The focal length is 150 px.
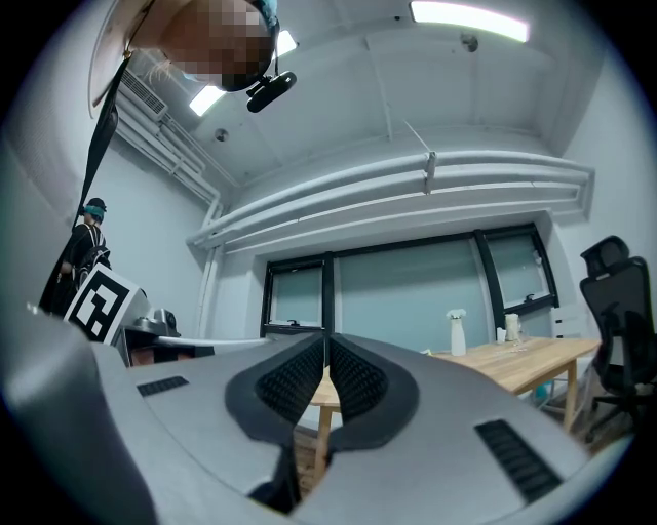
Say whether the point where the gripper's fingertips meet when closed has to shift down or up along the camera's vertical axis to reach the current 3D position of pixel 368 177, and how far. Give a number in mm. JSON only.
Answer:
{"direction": "up", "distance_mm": 645}

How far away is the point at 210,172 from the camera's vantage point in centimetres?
197.2

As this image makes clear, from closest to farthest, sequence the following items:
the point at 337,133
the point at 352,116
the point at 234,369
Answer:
the point at 234,369
the point at 352,116
the point at 337,133

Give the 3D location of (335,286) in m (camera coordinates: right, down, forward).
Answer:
(0.054, 0.297, 1.653)

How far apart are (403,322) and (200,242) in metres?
2.754

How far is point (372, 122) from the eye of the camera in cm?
155.4

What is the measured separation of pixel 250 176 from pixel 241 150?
50.3 cm

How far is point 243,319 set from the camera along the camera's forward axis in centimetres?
152.7

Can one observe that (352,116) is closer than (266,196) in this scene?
Yes

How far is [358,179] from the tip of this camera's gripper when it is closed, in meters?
1.156

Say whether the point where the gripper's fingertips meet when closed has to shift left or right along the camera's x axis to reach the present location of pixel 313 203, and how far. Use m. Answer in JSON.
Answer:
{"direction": "left", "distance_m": 0.138}

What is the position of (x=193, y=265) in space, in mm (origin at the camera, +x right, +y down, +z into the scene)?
(-2005, 86, 1834)

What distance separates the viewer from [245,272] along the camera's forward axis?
5.833 ft

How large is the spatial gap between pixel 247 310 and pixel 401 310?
1627 millimetres

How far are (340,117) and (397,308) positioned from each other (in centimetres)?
230.5

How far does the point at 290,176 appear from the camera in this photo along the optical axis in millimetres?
1994

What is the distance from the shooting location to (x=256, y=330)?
161.7 cm

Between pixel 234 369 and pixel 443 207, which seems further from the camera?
pixel 443 207

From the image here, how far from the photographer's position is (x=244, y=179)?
2.336 m

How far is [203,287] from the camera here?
1.711 metres

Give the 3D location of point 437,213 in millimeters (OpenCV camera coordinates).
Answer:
(988, -418, 1222)

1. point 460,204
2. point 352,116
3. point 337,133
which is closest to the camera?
point 460,204

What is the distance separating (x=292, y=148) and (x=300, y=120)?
422 millimetres

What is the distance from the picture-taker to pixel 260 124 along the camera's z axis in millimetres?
1550

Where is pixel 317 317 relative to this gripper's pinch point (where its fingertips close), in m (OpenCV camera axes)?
(-0.127, 0.574, 1.492)

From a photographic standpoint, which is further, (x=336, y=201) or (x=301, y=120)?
(x=301, y=120)

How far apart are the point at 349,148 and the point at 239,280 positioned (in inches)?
88.78
